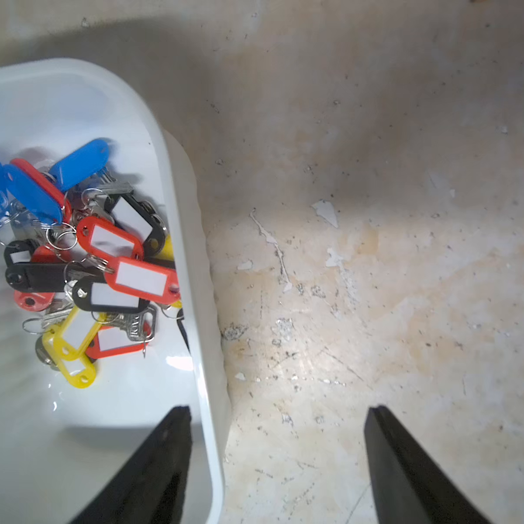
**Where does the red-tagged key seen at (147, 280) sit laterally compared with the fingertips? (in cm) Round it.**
8 centimetres to the left, approximately.

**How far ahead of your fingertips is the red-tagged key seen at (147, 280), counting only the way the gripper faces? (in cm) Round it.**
It's 10 centimetres.

